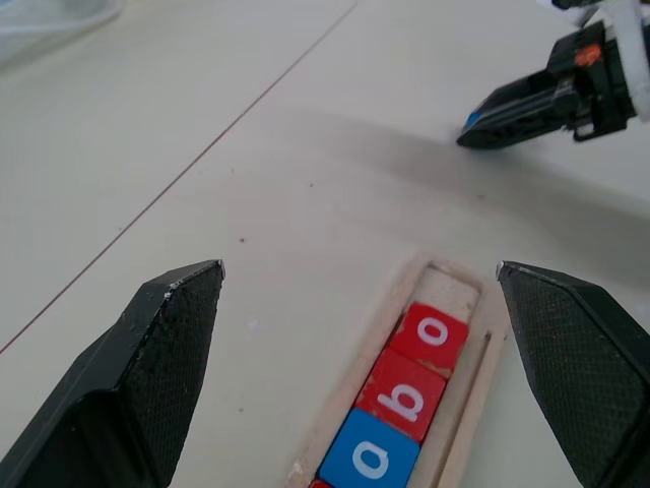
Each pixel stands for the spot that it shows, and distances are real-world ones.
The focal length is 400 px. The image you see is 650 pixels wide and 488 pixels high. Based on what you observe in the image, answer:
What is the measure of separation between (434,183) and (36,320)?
0.24 m

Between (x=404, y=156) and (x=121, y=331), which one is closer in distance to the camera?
(x=121, y=331)

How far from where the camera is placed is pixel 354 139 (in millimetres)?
284

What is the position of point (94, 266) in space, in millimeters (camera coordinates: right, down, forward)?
(-120, 11, 206)

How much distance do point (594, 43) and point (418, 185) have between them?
0.395ft

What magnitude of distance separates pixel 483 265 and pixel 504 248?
0.02 meters

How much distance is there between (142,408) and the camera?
0.06 metres

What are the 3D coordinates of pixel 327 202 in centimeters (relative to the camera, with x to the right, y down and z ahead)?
(0.1, -2.6, 24.7)

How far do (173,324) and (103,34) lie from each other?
1.221ft

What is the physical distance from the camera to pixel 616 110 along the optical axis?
8.64 inches

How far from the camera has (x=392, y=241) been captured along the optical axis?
0.765 ft

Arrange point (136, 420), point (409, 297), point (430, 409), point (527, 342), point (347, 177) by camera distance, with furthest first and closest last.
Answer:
1. point (347, 177)
2. point (409, 297)
3. point (430, 409)
4. point (527, 342)
5. point (136, 420)

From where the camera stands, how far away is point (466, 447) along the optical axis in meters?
0.17

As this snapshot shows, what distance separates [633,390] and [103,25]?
1.421 feet

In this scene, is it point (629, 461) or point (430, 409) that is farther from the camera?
point (430, 409)

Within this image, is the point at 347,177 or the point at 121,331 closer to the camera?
the point at 121,331

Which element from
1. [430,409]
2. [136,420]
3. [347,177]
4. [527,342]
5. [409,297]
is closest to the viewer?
[136,420]

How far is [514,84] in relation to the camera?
26.2 centimetres

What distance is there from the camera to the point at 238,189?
247 mm

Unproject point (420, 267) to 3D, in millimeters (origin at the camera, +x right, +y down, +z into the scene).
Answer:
(53, 12, 223)

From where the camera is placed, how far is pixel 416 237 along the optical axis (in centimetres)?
23.7

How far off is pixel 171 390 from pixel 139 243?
16.6 cm

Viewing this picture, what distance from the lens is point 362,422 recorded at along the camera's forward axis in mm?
169
